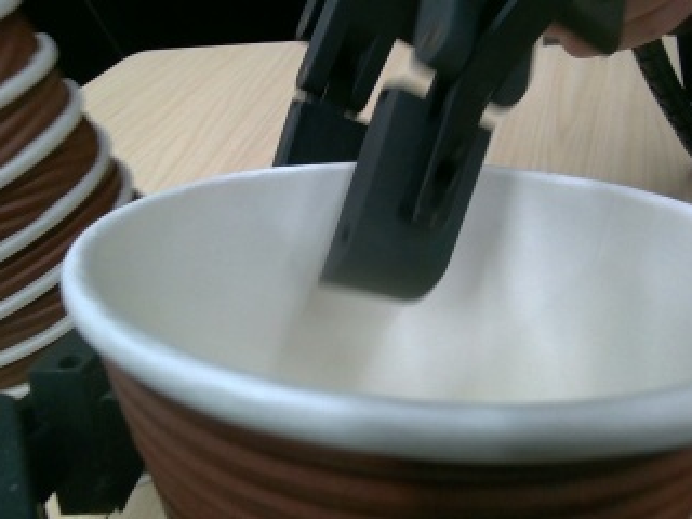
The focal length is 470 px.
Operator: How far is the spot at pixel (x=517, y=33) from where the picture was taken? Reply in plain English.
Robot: The spot at pixel (x=517, y=33) is at a depth of 7.9 centimeters.
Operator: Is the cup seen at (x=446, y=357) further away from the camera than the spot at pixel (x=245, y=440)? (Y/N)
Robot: Y
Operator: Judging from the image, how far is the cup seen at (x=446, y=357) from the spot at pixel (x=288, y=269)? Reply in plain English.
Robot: Straight-line distance, the cup seen at (x=446, y=357) to the spot at pixel (x=288, y=269): 4.2 centimeters.
